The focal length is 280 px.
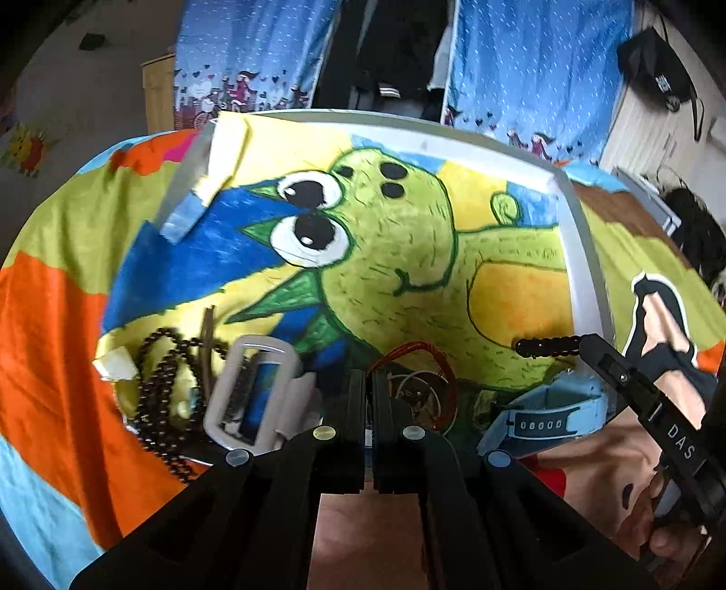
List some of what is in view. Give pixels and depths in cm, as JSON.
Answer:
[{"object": "painted tray", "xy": [586, 272], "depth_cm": 19.7}]

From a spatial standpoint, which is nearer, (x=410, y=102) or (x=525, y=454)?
(x=525, y=454)

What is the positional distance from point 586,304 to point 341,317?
0.711ft

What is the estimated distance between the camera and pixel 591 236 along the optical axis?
0.634ft

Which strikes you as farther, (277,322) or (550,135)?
(550,135)

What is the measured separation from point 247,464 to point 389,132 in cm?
25.2

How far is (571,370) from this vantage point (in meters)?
0.185

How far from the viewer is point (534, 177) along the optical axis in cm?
22.9

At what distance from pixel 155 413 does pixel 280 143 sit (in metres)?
0.218

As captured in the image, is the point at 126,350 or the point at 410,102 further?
the point at 410,102

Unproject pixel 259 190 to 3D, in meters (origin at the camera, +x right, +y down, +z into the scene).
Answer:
(-0.083, -0.091, 0.195)

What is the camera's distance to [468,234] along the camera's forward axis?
206mm

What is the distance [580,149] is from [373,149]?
95.2cm

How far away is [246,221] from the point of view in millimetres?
186

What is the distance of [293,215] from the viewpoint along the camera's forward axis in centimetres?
19.2

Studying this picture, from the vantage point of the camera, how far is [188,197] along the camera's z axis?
17.0 centimetres

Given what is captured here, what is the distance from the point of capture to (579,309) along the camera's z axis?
0.650 feet

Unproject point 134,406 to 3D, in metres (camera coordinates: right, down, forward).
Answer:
(-0.130, 0.057, 0.109)
